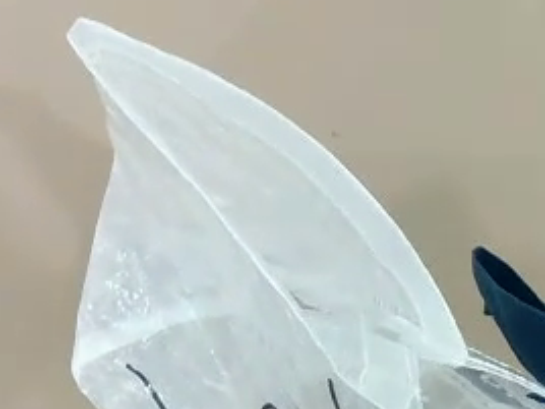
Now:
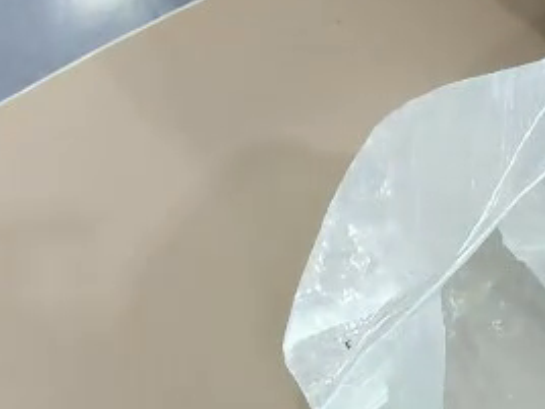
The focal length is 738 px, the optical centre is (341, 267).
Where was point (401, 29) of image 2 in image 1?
[28, 24]
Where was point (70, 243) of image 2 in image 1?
out of view
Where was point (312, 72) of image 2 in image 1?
out of view
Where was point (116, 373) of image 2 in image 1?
out of view
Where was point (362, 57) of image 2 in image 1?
out of view
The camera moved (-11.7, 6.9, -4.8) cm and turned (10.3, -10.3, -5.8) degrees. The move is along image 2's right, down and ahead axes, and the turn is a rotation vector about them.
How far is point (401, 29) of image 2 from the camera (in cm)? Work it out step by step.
In image 1: (28, 24)
Lens distortion: too large to triangulate
Depth by eye ≈ 41.4 cm
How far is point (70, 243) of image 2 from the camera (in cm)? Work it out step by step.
In image 1: out of view, so can't triangulate
Depth by eye ≈ 37.8 cm
